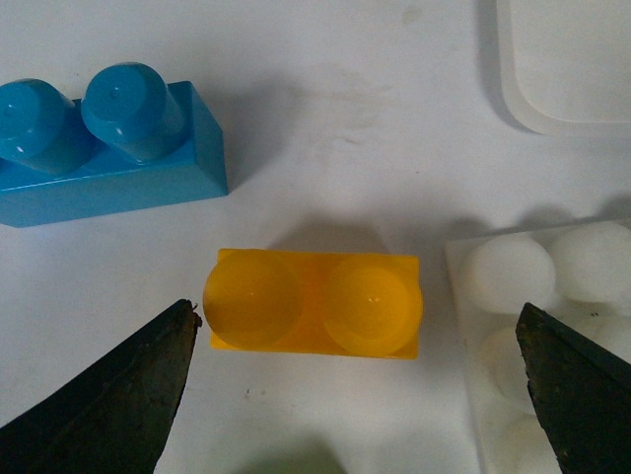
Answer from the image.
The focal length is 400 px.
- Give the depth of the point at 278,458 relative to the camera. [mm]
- About 149 mm.
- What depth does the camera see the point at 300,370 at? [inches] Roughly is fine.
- About 6 in.
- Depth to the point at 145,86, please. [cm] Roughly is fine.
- About 12 cm.
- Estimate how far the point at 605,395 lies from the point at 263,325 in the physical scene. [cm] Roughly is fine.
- About 7 cm.
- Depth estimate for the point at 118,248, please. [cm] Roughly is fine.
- About 17 cm.
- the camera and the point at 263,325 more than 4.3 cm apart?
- Yes.
